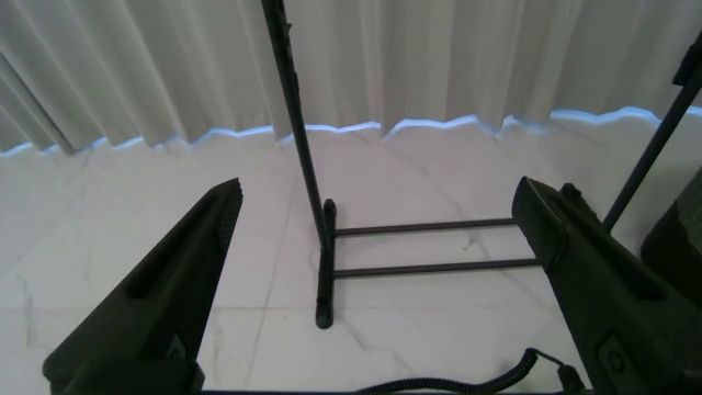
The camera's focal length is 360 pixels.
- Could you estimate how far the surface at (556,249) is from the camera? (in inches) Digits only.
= 6.6
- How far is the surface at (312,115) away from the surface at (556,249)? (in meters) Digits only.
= 1.316
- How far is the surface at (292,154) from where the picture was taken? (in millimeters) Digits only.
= 1336
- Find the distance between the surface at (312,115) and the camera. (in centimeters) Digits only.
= 141.1
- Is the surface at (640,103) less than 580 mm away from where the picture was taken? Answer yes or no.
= no
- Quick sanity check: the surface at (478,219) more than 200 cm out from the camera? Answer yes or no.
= no
